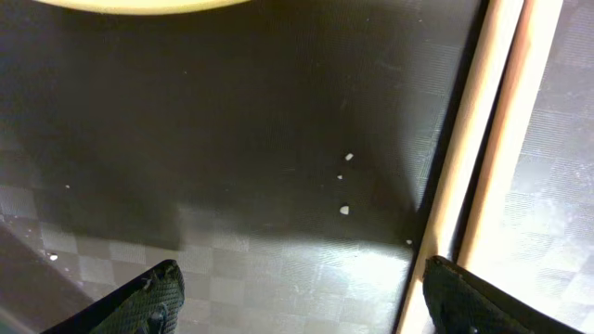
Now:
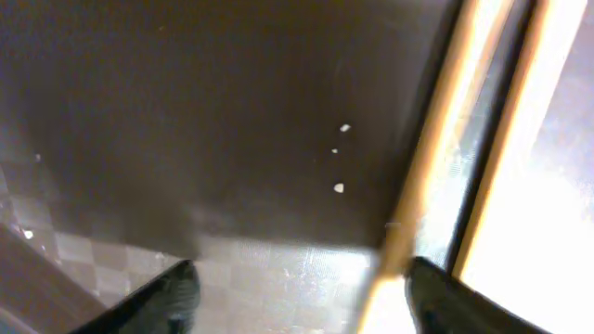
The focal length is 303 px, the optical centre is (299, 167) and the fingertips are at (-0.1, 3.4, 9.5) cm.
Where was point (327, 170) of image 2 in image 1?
[331, 193]
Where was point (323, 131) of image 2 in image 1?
[327, 159]
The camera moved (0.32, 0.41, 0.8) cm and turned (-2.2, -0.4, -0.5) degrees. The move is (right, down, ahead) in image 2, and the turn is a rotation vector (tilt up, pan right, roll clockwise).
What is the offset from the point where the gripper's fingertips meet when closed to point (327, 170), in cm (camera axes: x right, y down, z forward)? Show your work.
Same point in image 1: (331, 193)
Lens distortion: small
Corrected for the turn = (331, 193) rotated by (2.2, 0.4, 0.5) degrees = (333, 182)
Parallax in y = 182 - 170 = 12 px
Pixels from centre = 182 - 167 = 15 px
Depth = (focal length * move down - pixels from centre * move ahead) / parallax = (303 * 0.41 - 15 * 0.8) / 12 = (124.23 - 12) / 12 = 112.23 / 12 = 9.4 cm
Right of the camera = (x - centre x) * depth / focal length = (327 - 299) * 9.4 / 303 = 0.9 cm
Down from the camera = (y - centre y) * depth / focal length = (170 - 167) * 9.4 / 303 = 0.1 cm
Offset = (right, down, depth) - fingertips = (0.9, 0.1, 9.4) - (-0.1, 3.4, 9.5) = (1.0, -3.3, -0.1) cm
Would the fingertips close on that exact spot? no
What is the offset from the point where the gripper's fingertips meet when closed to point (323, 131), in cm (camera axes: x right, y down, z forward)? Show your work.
Same point in image 1: (327, 159)
Lens distortion: small
Corrected for the turn = (327, 159) rotated by (2.2, 0.4, 0.5) degrees = (329, 148)
Parallax in y = 148 - 131 = 17 px
Pixels from centre = 148 - 167 = -19 px
Depth = (focal length * move down - pixels from centre * move ahead) / parallax = (303 * 0.41 - (-19) * 0.8) / 17 = (124.23 - (-15.2)) / 17 = 139.43 / 17 = 8.2 cm
Right of the camera = (x - centre x) * depth / focal length = (323 - 299) * 8.2 / 303 = 0.6 cm
Down from the camera = (y - centre y) * depth / focal length = (131 - 167) * 8.2 / 303 = -1.0 cm
Offset = (right, down, depth) - fingertips = (0.6, -1.0, 8.2) - (-0.1, 3.4, 9.5) = (0.7, -4.4, -1.3) cm
Would the fingertips close on that exact spot? no
